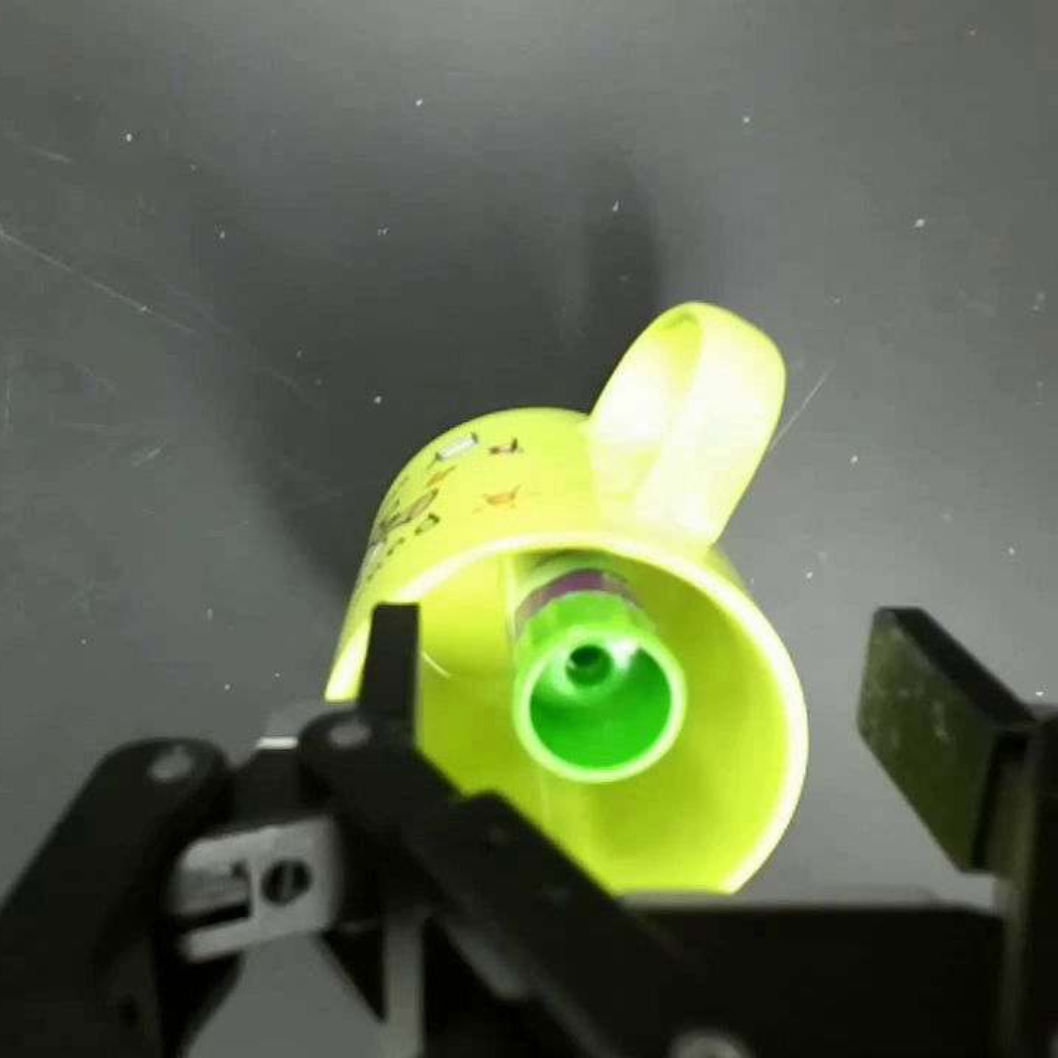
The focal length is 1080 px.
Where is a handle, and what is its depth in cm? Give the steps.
Position in the image: (686, 413)
Edge pixels: (638, 511), (735, 317)
Apparent span = sqrt((735 - 638)**2 + (511 - 317)**2) = 217 px
Actual span ~ 4.1 cm
Depth = focal length * actual span / apparent span = 1080 * 4.1 / 217 = 20.4 cm
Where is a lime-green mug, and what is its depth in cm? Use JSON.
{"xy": [542, 487], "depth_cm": 20.0}
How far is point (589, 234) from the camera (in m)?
0.25
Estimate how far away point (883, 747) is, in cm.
15.7
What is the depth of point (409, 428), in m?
0.27
